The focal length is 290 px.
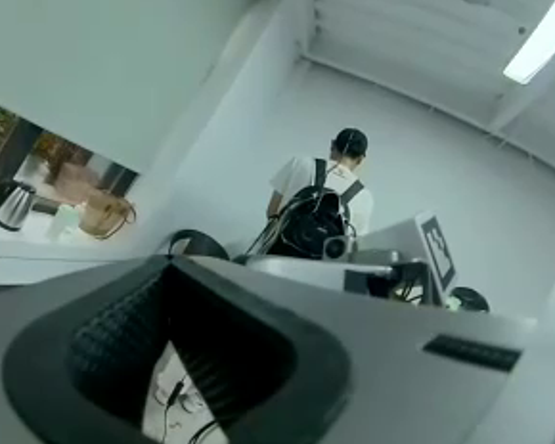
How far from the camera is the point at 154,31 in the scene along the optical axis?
3.816 ft

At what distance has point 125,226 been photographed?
1803 millimetres

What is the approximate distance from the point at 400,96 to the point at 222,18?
1.988m

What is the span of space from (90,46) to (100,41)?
0.185 ft

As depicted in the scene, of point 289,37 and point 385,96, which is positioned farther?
point 385,96

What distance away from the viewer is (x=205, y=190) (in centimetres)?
235.0

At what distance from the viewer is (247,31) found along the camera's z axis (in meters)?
1.786

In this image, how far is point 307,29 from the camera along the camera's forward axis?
224.4 centimetres

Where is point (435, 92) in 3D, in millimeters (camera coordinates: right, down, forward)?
(1580, -1090, 2641)

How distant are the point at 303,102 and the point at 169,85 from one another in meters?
1.527

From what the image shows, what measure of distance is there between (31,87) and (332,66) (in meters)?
2.593

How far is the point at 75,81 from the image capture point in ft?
3.084

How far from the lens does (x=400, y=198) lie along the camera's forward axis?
280.3 cm

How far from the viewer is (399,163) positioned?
2.797m

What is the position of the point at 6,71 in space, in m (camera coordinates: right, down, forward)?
(-0.965, -0.490, 0.639)

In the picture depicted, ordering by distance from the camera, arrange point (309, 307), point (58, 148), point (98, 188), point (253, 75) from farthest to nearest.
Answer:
point (253, 75), point (98, 188), point (58, 148), point (309, 307)
